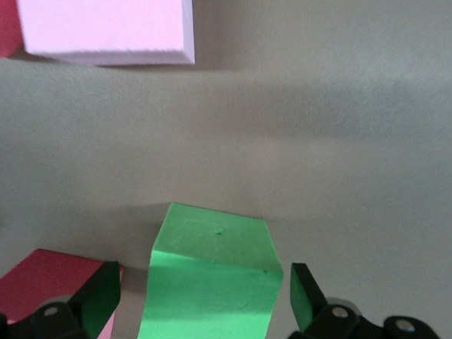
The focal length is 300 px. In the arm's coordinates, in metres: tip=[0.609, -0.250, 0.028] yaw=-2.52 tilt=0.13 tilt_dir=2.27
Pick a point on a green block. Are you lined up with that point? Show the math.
Green block: at (215, 275)
Going straight down, the gripper lands at: (204, 279)
Gap right in the picture ~ 0.007 m
Gap up in the picture ~ 0.020 m
Picture right, in the arm's axes = (cos(yaw), sin(yaw)) = (cos(-2.52), sin(-2.52)) = (-0.813, -0.582)
Picture up, in the arm's axes = (-sin(yaw), cos(yaw)) = (0.582, -0.813)
Move = gap right * picture right + gap up * picture up = 0.007 * (-0.813, -0.582) + 0.020 * (0.582, -0.813) = (0.006, -0.020) m
Target = tip + move = (0.609, -0.250) + (0.006, -0.020) = (0.615, -0.270) m
Distance to move = sqrt(0.006**2 + (-0.020)**2) = 0.021 m
Lined up (within 0.02 m)? 0.021 >= 0.02, so no
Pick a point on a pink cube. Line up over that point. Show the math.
Pink cube: at (82, 22)
Going straight down, the gripper lands at: (204, 279)
Gap right in the picture ~ -0.040 m
Gap up in the picture ~ 0.126 m
Picture right, in the arm's axes = (cos(yaw), sin(yaw)) = (cos(-2.52), sin(-2.52)) = (-0.813, -0.582)
Picture up, in the arm's axes = (-sin(yaw), cos(yaw)) = (0.582, -0.813)
Move = gap right * picture right + gap up * picture up = -0.040 * (-0.813, -0.582) + 0.126 * (0.582, -0.813) = (0.106, -0.079) m
Target = tip + move = (0.609, -0.250) + (0.106, -0.079) = (0.715, -0.329) m
Distance to move = sqrt(0.106**2 + (-0.079)**2) = 0.132 m
Lined up before moving (within 0.02 m)? 0.132 >= 0.02, so no
